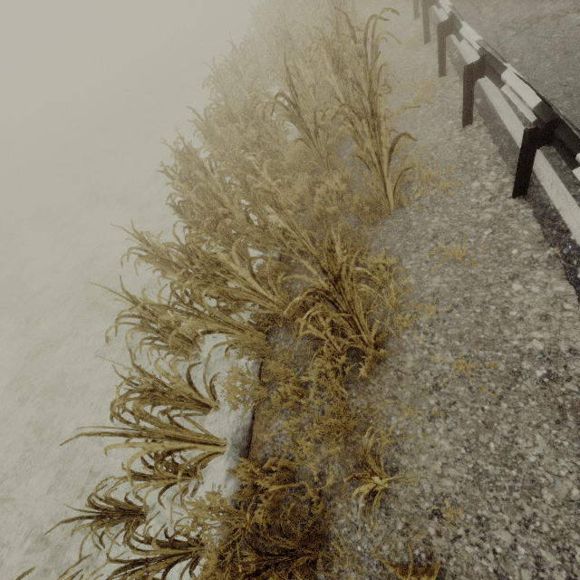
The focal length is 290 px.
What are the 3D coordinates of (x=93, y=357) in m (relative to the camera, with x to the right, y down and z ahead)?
(-4.43, 1.52, 6.54)

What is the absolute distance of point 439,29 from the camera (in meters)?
5.34

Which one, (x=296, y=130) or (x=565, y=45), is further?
(x=296, y=130)

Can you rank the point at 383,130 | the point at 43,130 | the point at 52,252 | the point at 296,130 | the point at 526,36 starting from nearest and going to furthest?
the point at 383,130 < the point at 526,36 < the point at 296,130 < the point at 52,252 < the point at 43,130

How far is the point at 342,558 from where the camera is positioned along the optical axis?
95.9 inches

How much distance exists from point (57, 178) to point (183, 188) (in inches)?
857

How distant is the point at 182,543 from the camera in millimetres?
3068

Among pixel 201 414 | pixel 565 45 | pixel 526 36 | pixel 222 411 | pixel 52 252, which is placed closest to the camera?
pixel 201 414

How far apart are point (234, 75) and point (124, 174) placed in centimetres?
813

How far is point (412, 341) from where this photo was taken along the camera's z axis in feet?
10.5

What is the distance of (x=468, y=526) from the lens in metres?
2.17

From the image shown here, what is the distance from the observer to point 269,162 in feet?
16.9

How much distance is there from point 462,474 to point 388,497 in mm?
651

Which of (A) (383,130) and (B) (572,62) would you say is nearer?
(A) (383,130)

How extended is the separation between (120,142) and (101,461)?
792 inches

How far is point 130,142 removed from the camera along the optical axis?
57.5 ft

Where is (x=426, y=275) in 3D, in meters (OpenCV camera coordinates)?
(1.69, -0.19, 3.59)

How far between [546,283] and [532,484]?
1873 mm

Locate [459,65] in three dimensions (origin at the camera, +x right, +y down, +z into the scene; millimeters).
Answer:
(3372, -4474, 5785)

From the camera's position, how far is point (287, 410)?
339cm

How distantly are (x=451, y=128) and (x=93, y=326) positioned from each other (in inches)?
348

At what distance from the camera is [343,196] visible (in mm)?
4699

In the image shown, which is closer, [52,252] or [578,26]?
[578,26]
